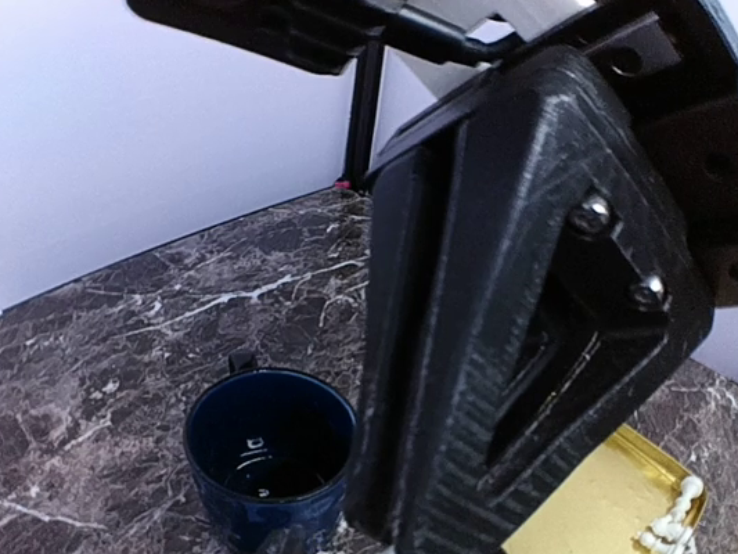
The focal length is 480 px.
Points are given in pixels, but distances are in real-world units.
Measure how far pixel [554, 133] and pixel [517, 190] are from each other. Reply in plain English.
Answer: ~11 millimetres
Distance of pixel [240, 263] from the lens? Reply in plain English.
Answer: Maybe 507 millimetres.
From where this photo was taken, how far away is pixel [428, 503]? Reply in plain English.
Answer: Pixel [428, 503] sits about 65 millimetres away.
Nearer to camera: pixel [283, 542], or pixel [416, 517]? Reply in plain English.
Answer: Pixel [416, 517] is closer.
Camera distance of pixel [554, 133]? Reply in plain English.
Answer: 66 millimetres, roughly.
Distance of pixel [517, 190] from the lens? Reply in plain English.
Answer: Estimated at 66 millimetres.
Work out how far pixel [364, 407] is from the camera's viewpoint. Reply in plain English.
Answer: About 79 millimetres.
